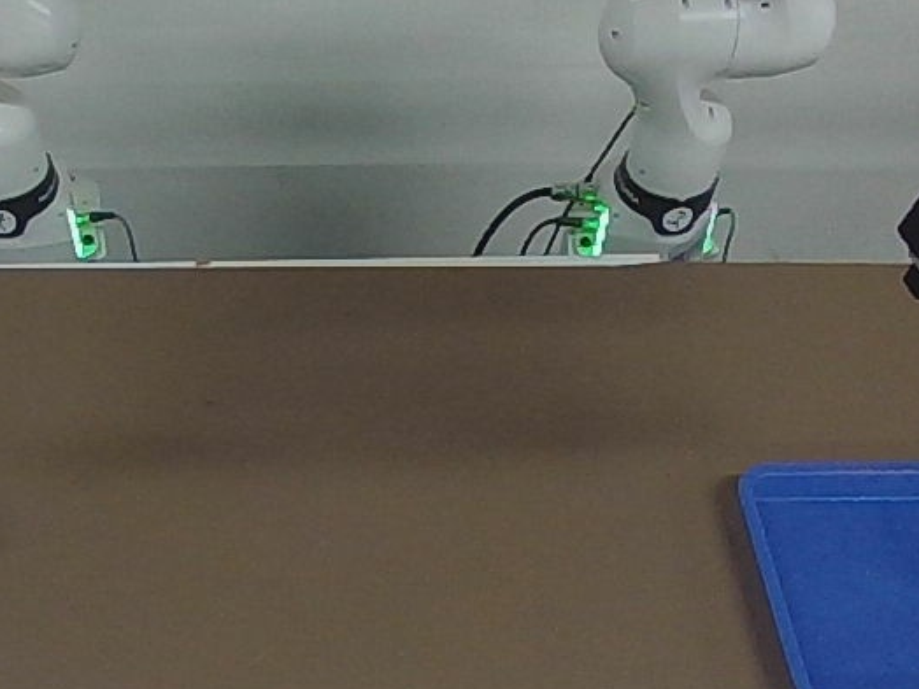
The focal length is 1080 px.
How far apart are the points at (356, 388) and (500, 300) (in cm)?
21.0
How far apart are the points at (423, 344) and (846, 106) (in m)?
1.149
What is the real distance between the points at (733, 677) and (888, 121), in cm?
137.8
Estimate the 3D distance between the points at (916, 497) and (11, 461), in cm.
89.7
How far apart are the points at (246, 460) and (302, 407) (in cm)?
8.8
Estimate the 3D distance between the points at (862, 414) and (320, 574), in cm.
59.5
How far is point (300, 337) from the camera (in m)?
1.174
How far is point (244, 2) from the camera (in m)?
1.649
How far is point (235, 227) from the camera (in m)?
2.018
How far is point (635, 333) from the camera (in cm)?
118.7
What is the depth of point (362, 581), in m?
1.003
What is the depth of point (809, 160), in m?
1.935
